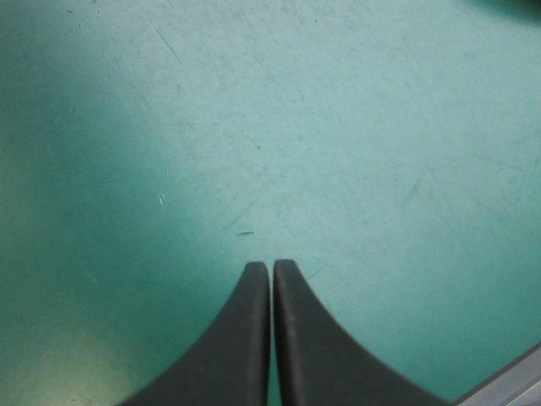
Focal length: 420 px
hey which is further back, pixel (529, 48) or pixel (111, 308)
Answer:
Pixel (529, 48).
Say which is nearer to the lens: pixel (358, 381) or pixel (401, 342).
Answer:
Pixel (358, 381).
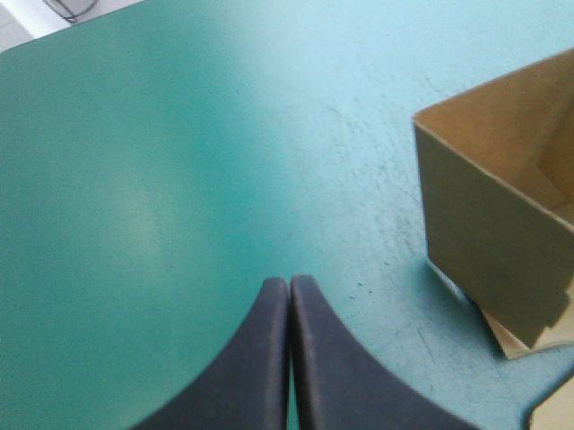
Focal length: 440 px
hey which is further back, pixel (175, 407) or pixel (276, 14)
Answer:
Pixel (276, 14).
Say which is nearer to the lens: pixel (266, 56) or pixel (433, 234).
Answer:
Pixel (433, 234).
